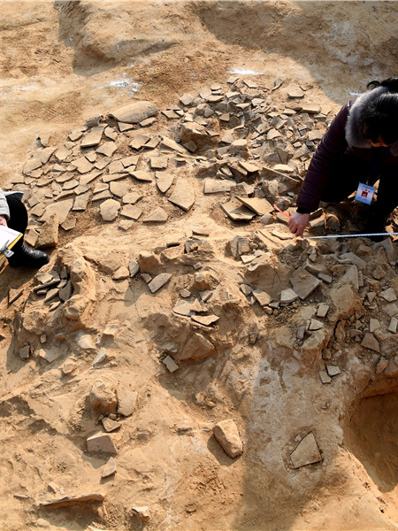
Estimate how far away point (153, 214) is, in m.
4.008
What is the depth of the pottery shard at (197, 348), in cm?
317.8
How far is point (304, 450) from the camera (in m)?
2.844
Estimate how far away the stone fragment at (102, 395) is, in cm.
295.9
